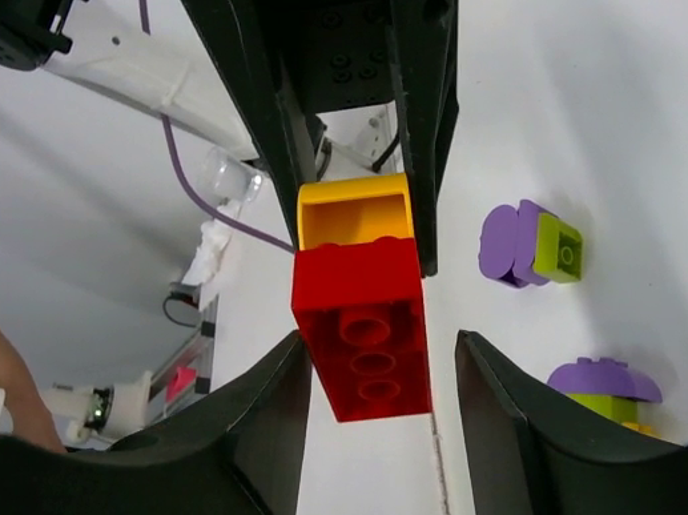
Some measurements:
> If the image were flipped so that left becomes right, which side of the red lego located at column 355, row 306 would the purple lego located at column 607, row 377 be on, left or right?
Left
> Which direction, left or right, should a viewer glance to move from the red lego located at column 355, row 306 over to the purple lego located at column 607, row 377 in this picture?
Right
